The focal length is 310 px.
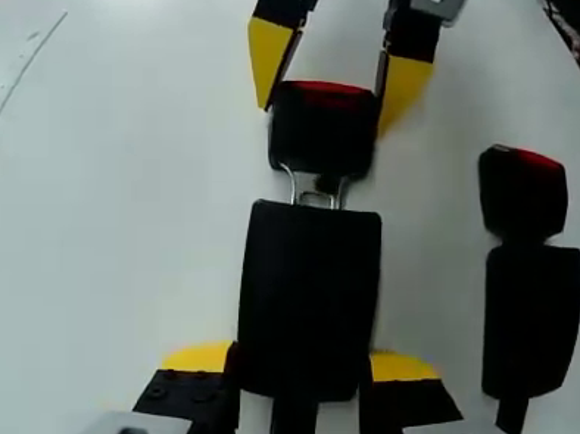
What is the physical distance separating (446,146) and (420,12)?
0.079 m

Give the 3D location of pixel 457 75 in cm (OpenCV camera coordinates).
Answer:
(11.6, -9.6, 17.8)

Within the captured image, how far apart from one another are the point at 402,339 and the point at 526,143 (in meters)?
0.154

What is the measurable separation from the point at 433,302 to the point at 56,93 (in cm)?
28.2

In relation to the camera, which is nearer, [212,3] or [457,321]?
[457,321]

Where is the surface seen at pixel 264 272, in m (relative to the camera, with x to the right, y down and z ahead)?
(-0.009, 0.020, 0.112)

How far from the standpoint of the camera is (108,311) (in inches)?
5.09

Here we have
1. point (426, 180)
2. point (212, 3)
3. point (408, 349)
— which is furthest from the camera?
point (212, 3)

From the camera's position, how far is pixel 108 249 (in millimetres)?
140

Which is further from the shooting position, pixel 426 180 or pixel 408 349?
pixel 426 180

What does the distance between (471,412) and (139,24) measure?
341 millimetres

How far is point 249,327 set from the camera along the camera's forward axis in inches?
4.30

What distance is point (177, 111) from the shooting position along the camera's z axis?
0.166 metres

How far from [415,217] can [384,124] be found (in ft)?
0.163

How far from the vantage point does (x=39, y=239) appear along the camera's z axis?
0.139m

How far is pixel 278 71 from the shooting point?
13.9cm

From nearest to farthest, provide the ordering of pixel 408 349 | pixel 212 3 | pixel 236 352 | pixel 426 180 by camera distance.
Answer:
1. pixel 236 352
2. pixel 408 349
3. pixel 426 180
4. pixel 212 3

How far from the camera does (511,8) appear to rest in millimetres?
216

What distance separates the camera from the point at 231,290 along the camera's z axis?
13.6 centimetres

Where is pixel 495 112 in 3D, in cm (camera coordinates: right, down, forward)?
(13.9, -6.8, 16.9)

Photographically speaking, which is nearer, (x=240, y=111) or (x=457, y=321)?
(x=457, y=321)

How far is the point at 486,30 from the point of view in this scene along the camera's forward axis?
19.8 centimetres

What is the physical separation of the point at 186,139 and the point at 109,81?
8.6 centimetres
